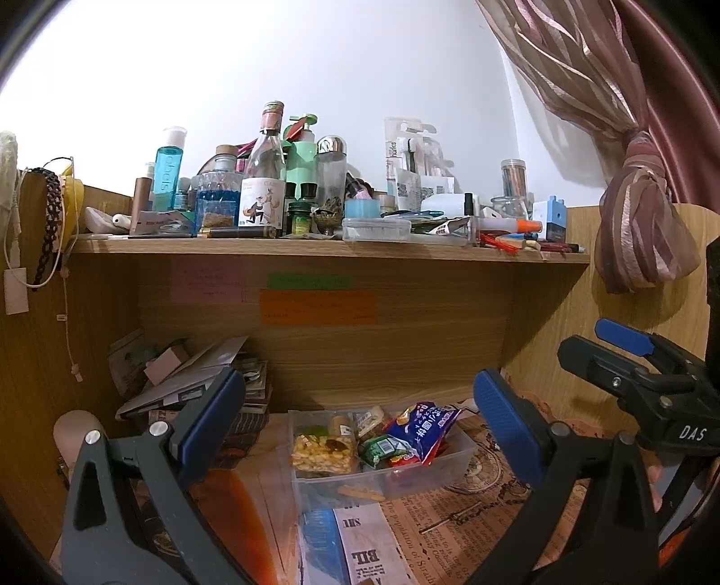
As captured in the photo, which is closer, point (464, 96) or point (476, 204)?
point (476, 204)

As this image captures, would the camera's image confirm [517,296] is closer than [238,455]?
No

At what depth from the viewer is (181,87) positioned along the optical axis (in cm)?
35.7

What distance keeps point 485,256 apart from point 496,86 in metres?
0.556

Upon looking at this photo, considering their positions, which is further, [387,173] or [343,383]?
[343,383]

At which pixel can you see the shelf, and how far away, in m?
(315, 248), 0.253 m

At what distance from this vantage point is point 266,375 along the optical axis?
0.454m

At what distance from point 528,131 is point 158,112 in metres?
0.813

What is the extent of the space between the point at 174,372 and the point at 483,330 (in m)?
0.591

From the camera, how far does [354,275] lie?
1.584 feet

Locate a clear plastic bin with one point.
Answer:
(383, 468)

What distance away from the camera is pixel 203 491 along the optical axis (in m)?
0.262

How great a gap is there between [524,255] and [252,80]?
22.15 inches

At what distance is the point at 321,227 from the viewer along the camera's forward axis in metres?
0.305

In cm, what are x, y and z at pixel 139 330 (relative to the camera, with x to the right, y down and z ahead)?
(-42.2, 7.5, 40.1)

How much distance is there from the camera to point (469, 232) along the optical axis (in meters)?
0.297

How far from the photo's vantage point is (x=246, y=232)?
24.7 cm

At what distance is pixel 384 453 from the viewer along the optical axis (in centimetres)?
32.2

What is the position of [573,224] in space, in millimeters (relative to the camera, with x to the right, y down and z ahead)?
(370, -116, 363)
